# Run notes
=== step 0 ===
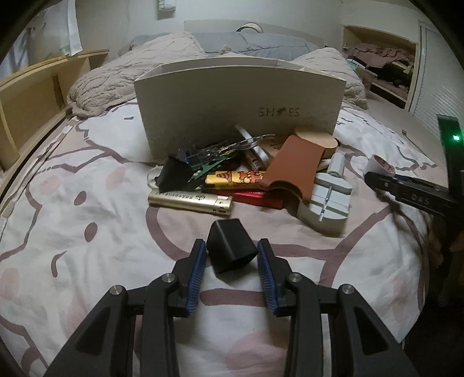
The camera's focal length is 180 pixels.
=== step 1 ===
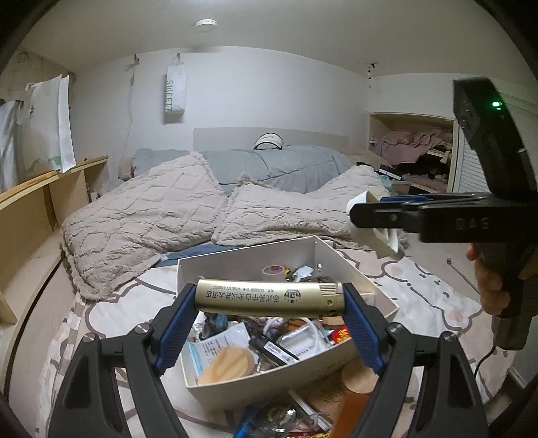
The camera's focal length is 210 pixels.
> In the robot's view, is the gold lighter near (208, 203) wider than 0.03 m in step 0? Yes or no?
no
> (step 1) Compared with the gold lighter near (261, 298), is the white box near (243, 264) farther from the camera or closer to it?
farther
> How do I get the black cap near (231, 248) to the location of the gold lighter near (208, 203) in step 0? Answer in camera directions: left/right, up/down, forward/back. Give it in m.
left by 0.019 m, up by 0.025 m and forward by 0.050 m
